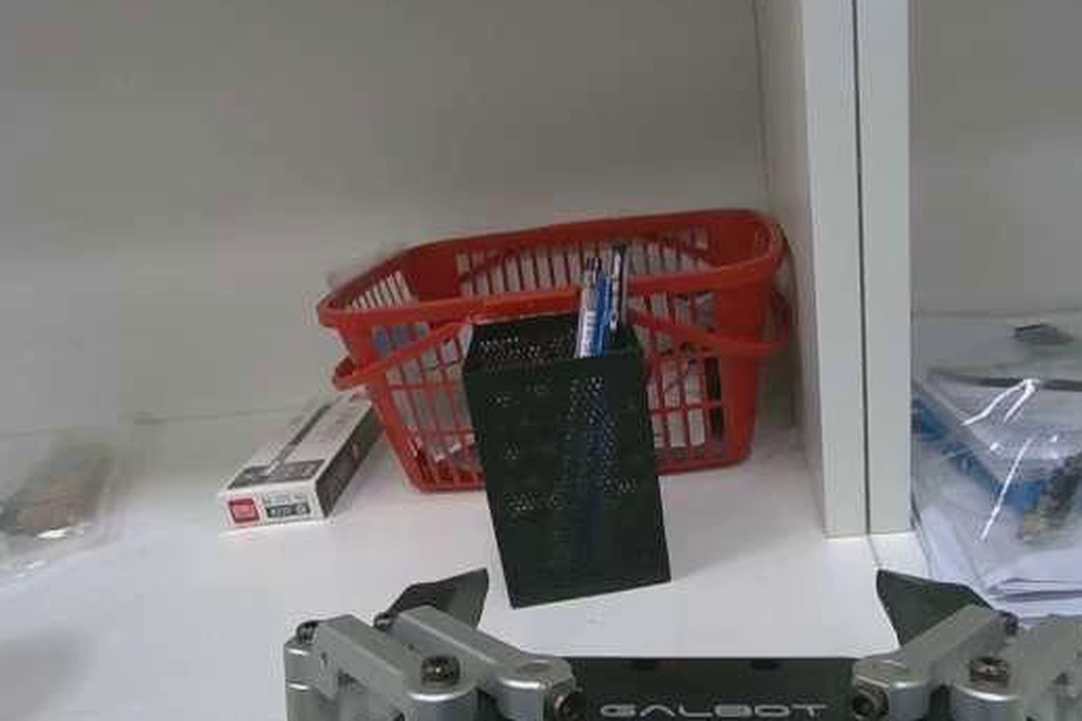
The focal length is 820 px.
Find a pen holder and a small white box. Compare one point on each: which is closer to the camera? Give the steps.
Pen holder: at (563, 434), depth ≈ 33.2 cm
Small white box: at (292, 481), depth ≈ 45.7 cm
Compare the depths: 33.2 < 45.7
Closer: pen holder
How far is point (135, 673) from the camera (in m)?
0.35
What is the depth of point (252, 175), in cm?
56.8
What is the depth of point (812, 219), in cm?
32.6
